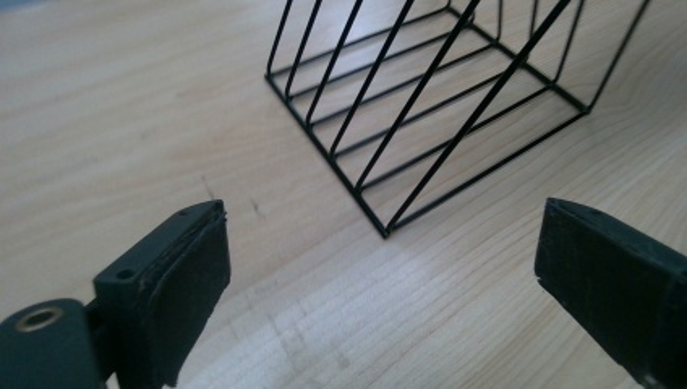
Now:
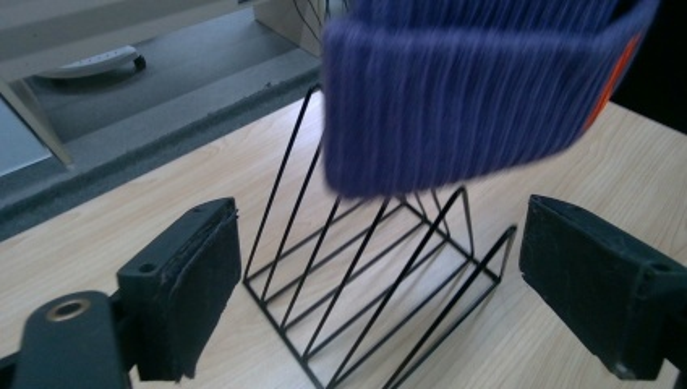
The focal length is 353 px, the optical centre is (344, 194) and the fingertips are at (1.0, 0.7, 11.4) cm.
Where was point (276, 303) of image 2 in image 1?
[299, 101]
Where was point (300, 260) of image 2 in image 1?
[318, 69]
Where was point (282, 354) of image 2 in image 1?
[305, 150]
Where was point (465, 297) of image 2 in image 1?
[542, 122]
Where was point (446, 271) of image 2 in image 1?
[520, 94]
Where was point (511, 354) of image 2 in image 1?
[596, 186]
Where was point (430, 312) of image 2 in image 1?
[495, 132]
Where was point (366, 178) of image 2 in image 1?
out of view
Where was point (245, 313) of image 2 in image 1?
[265, 106]
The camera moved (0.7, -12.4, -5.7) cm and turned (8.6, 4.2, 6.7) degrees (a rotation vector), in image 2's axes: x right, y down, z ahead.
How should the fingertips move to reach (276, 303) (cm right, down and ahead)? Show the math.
In image 1: (299, 101)
Lens distortion: small
Corrected for the turn = (299, 101) rotated by (-8.6, -4.2, -6.7) degrees = (267, 162)
Disparity in y = 162 - 303 = -141 px
Pixels from centre = 162 - 194 = -32 px
Depth = (focal length · move down - pixels from centre · move ahead) / disparity = (353 · (-12.4) - (-32) · (-5.7)) / (-141) = (-4377.2 - 182.4) / (-141) = -4559.6 / (-141) = 32.3 cm
Right of the camera = (x - centre x) · depth / focal length = (276 - 344) · 32.3 / 353 = -6.2 cm
Down from the camera = (y - centre y) · depth / focal length = (303 - 194) · 32.3 / 353 = 10.0 cm
Offset = (right, down, depth) - fingertips = (-6.2, 10.0, 32.3) - (1.0, 0.7, 11.4) = (-7.2, 9.3, 20.9) cm
If I closed now, would that point be between the fingertips? no
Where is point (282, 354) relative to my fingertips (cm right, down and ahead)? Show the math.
In image 1: (305, 150)
Lens distortion: small
Corrected for the turn = (305, 150) rotated by (-8.6, -4.2, -6.7) degrees = (277, 209)
Disparity in y = 209 - 354 = -145 px
Pixels from centre = 209 - 194 = 15 px
Depth = (focal length · move down - pixels from centre · move ahead) / disparity = (353 · (-12.4) - 15 · (-5.7)) / (-145) = (-4377.2 - (-85.5)) / (-145) = -4291.7 / (-145) = 29.6 cm
Right of the camera = (x - centre x) · depth / focal length = (282 - 344) · 29.6 / 353 = -5.2 cm
Down from the camera = (y - centre y) · depth / focal length = (354 - 194) · 29.6 / 353 = 13.4 cm
Offset = (right, down, depth) - fingertips = (-5.2, 13.4, 29.6) - (1.0, 0.7, 11.4) = (-6.2, 12.7, 18.2) cm
If I closed now, would that point be between the fingertips? no
